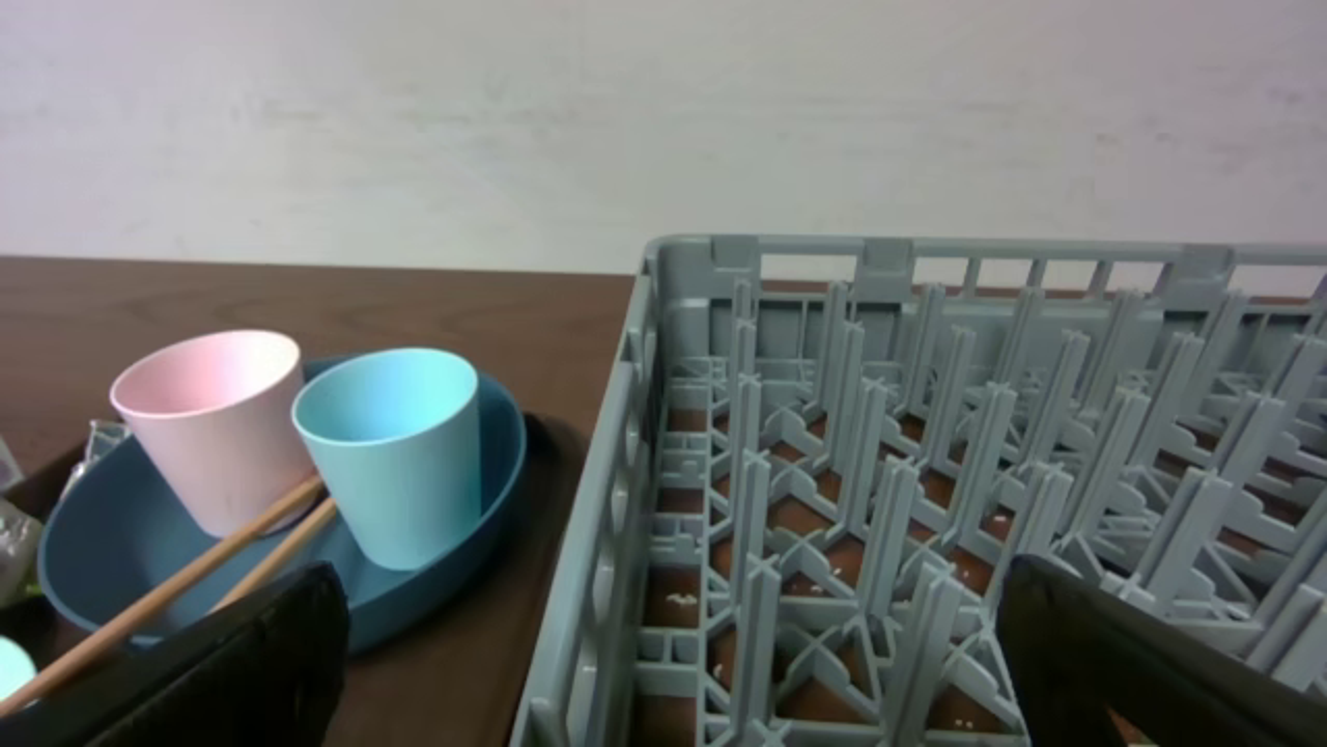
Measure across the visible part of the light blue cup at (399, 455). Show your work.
True size: about 6.6 cm
Edges: (330, 490), (477, 417)
Size in the image = sqrt((477 - 330)^2 + (490 - 417)^2) = 164 px
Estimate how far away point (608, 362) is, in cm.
48.5
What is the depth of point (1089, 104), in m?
0.513
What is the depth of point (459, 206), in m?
0.606
